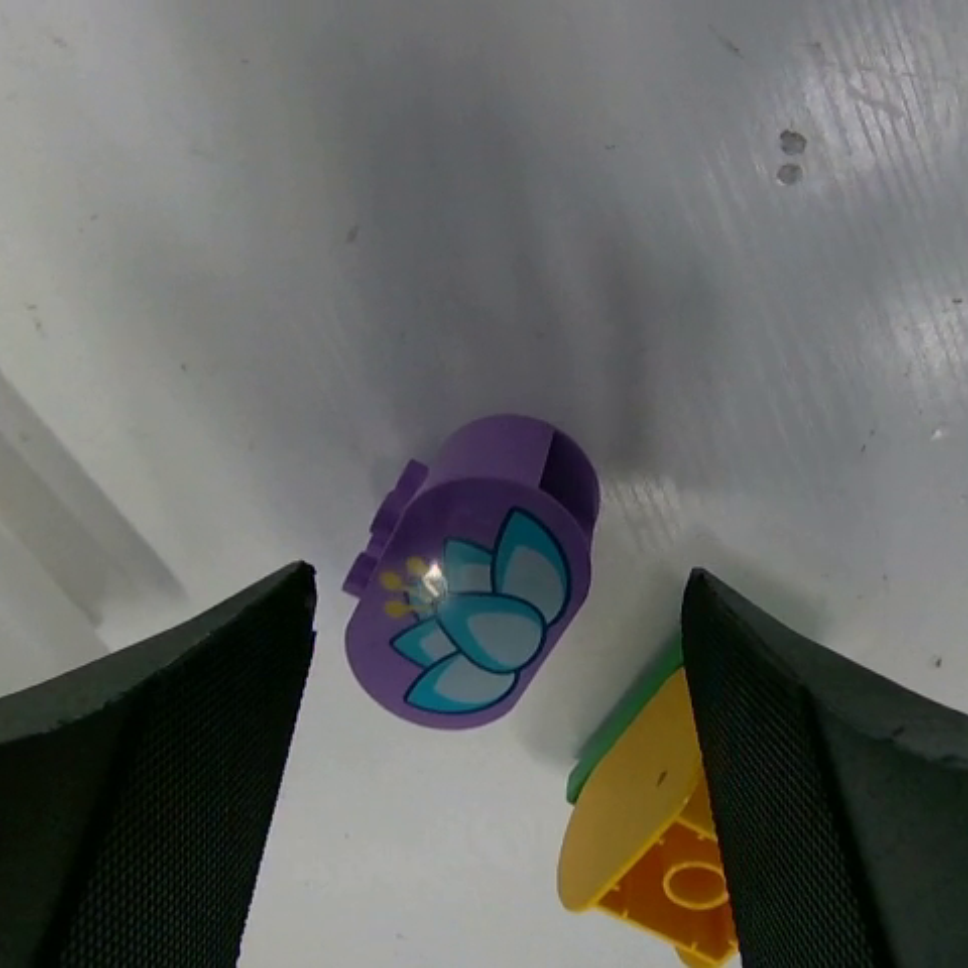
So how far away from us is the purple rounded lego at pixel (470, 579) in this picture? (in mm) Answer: Roughly 150 mm.
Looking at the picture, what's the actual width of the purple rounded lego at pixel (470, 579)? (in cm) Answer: Close to 4.6 cm.
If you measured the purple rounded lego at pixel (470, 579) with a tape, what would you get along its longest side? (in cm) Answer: It's 6.9 cm long.
